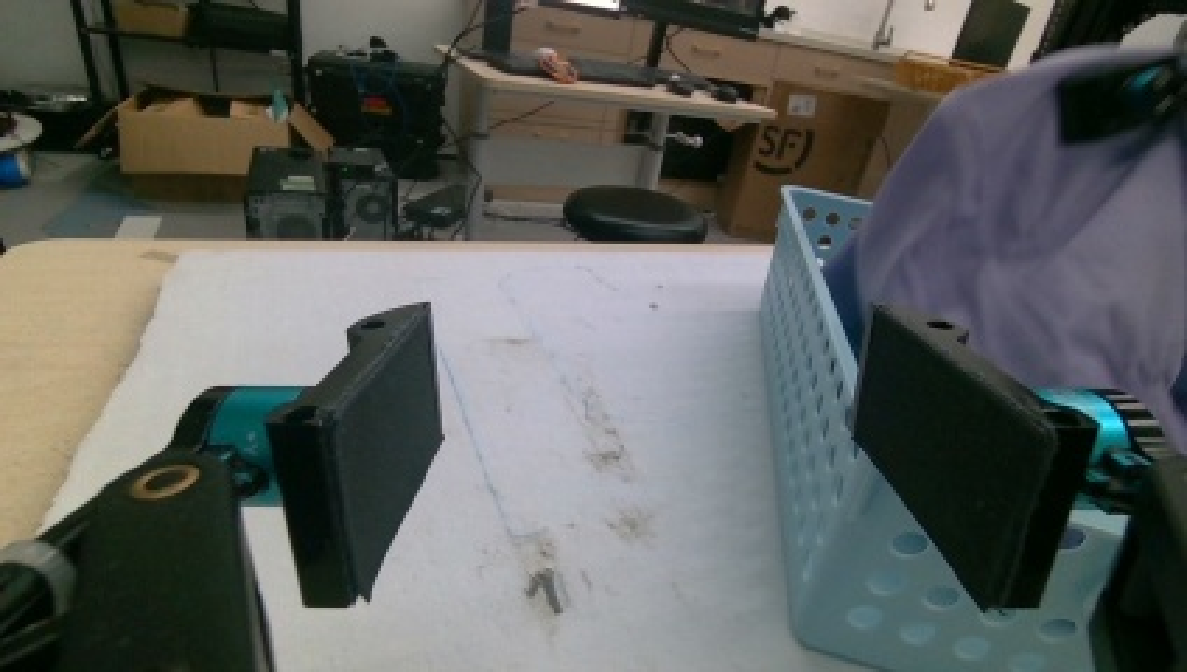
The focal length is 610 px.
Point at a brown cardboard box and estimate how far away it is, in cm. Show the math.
Location: (810, 147)
Opposite edges: (736, 147), (857, 181)
Span in pixels = √((857 − 736)² + (181 − 147)²) = 126 px
True span ≈ 55.9 cm
Distance from the camera = focal length × true span ÷ span in pixels = 610 × 55.9 ÷ 126 = 270.6 cm
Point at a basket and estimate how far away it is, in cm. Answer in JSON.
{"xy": [883, 609], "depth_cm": 17.2}
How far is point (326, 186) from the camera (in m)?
1.400
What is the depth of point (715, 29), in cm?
181.5
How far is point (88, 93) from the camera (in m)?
2.423
